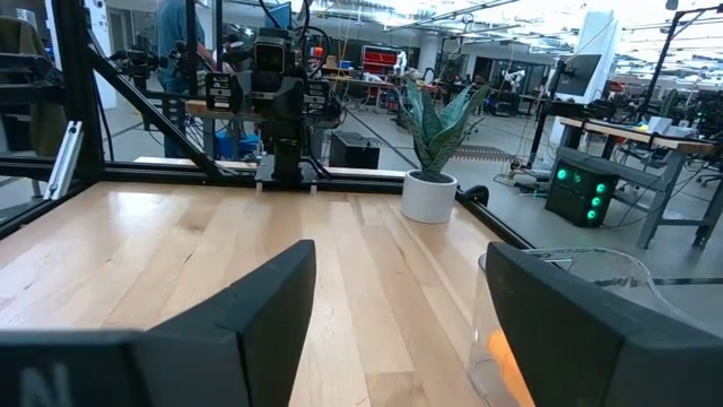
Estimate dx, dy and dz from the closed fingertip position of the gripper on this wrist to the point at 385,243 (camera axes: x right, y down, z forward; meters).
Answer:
(0.025, 0.041, 0.453)

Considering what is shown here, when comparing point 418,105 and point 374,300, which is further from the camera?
point 418,105

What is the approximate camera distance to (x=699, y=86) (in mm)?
3172

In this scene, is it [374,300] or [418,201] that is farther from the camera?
[418,201]

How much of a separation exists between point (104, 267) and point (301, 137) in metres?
0.398

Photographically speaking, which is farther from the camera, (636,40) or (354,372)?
(636,40)

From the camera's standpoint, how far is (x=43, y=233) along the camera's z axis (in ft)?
1.603

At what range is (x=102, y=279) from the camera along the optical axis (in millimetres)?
405

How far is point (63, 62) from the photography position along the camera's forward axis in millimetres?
595

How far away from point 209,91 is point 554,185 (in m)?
3.577

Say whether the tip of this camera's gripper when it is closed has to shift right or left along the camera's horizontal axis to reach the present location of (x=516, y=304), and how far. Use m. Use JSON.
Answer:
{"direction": "right", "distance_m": 0.024}

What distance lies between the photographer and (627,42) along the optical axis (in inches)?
143.78

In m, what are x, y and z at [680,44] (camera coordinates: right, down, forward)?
(2.768, -1.395, 3.161)

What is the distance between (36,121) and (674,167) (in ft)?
13.273

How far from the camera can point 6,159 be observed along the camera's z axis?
2.278 ft

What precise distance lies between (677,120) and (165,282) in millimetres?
3814

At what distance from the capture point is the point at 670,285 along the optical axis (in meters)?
2.382

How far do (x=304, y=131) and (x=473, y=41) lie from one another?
13.342 ft

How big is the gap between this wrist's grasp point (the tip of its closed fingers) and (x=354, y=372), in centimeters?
24.5

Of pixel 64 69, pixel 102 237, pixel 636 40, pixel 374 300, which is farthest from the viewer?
pixel 636 40

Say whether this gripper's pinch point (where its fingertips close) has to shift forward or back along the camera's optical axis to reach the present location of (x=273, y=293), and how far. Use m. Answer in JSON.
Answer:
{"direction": "back", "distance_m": 0.036}

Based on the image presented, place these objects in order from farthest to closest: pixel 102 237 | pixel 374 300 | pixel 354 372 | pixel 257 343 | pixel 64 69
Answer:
1. pixel 64 69
2. pixel 102 237
3. pixel 374 300
4. pixel 354 372
5. pixel 257 343

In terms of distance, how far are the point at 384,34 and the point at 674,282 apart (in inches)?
136.32

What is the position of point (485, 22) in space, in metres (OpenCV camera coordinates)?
(1.365, -2.039, 4.061)

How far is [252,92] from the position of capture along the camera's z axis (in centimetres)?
55.9

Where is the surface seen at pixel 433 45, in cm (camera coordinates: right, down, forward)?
(79.7, -179.9, 413.1)

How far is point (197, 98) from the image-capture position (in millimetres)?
1810
